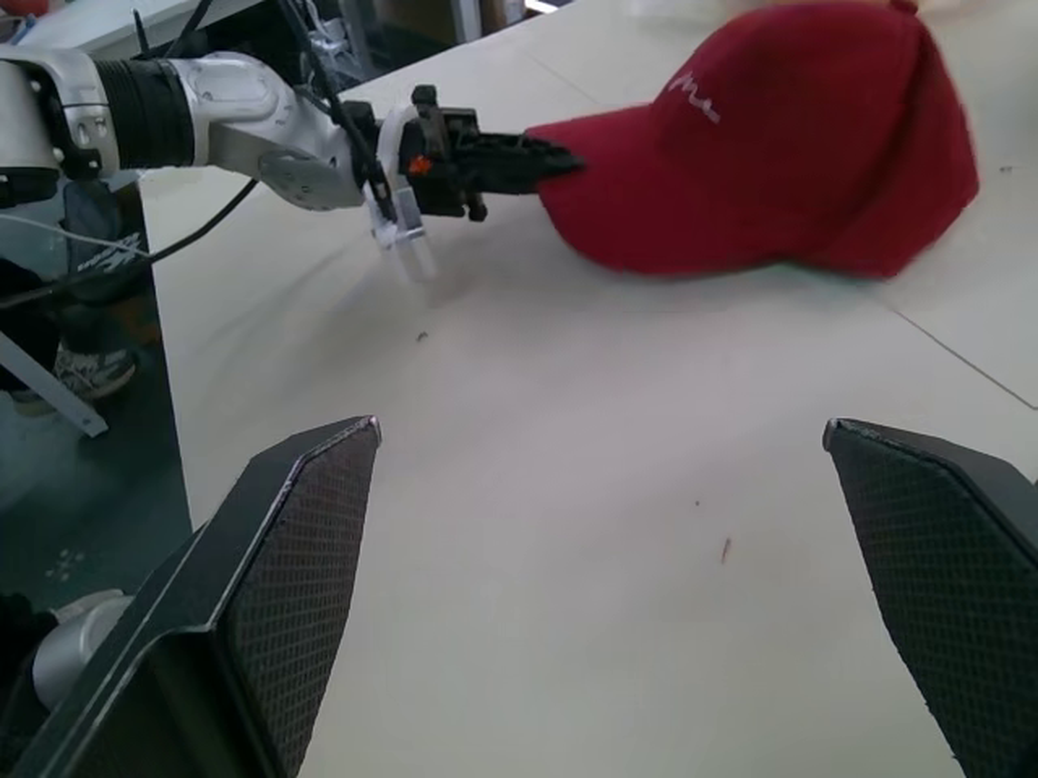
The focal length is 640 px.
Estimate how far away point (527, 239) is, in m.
0.444
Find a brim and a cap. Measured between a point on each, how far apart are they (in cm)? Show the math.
Brim: pixel (636, 211), depth ≈ 38.9 cm
Cap: pixel (805, 141), depth ≈ 35.2 cm
Gap in the image plane ≈ 9.1 cm
Depth gap = 38.9 - 35.2 = 3.7 cm
Straight-line distance = sqrt(gap in the image plane^2 + depth gap^2) = sqrt(9.1^2 + 3.7^2) = 9.8 cm
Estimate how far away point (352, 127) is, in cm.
36.3
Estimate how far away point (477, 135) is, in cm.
38.7
